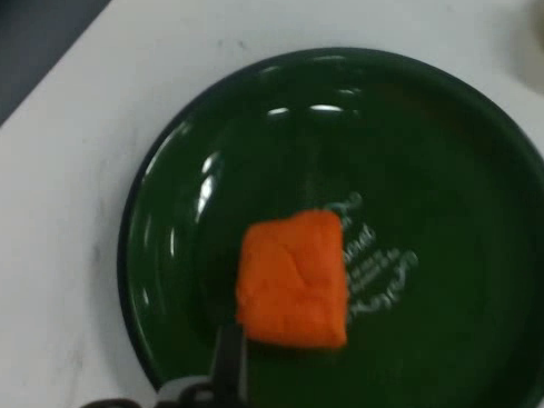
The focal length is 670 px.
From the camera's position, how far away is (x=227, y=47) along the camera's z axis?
1.266ft

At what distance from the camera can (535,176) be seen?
33.7cm

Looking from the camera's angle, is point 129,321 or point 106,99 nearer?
point 129,321

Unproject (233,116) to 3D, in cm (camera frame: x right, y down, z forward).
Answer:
(-2.0, -4.6, 35.1)

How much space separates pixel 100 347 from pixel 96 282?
0.032 m

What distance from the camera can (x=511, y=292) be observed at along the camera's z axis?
12.85 inches

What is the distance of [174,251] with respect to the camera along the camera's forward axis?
338 millimetres

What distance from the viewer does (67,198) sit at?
1.182 feet

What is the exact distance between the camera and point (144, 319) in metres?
0.319

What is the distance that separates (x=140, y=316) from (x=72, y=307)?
45mm

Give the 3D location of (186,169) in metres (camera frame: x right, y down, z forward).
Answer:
(-0.044, -0.018, 0.345)

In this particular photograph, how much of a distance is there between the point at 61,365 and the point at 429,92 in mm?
231

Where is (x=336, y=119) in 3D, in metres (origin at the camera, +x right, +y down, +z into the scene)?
(0.034, -0.045, 0.358)

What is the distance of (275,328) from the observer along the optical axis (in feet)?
0.990

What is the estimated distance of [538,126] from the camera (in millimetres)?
368

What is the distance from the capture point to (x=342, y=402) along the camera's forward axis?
0.317 meters

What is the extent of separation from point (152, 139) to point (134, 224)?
60 millimetres

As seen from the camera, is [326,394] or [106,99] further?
[106,99]

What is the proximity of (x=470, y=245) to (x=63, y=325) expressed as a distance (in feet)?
0.680

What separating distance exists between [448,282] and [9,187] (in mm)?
233
